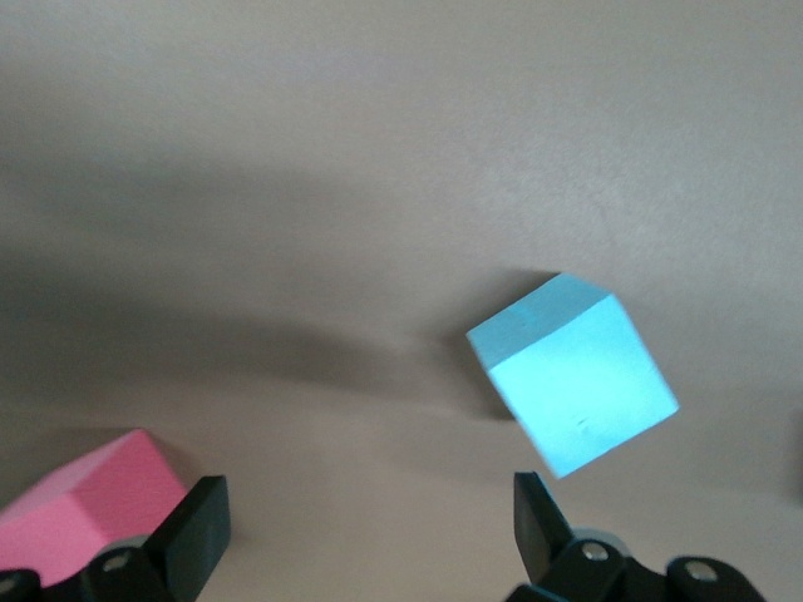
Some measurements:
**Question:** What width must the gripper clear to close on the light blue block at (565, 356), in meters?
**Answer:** The light blue block at (565, 356) measures 0.060 meters across.

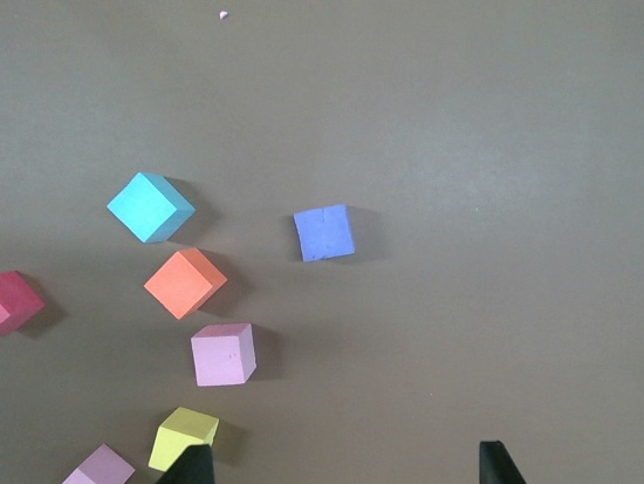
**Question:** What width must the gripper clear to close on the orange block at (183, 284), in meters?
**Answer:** The orange block at (183, 284) measures 0.076 meters across.

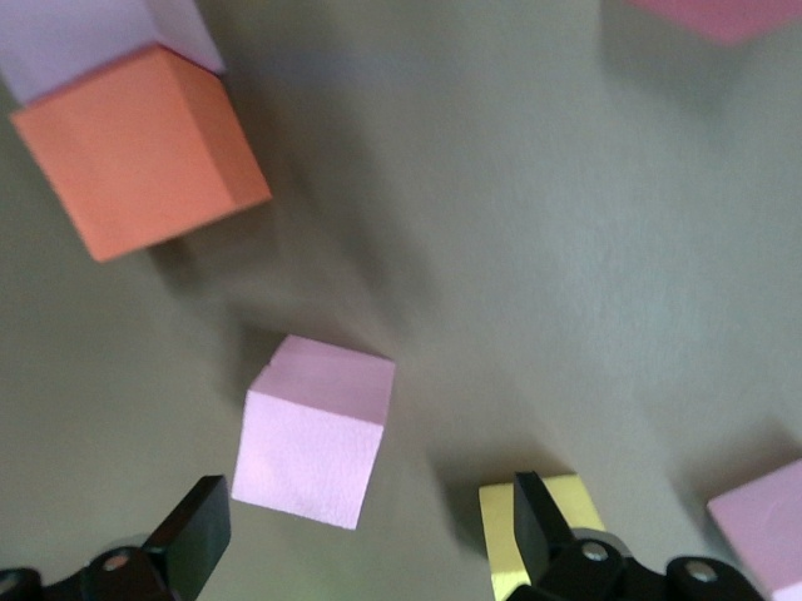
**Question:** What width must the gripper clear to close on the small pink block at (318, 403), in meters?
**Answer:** The small pink block at (318, 403) measures 0.058 meters across.

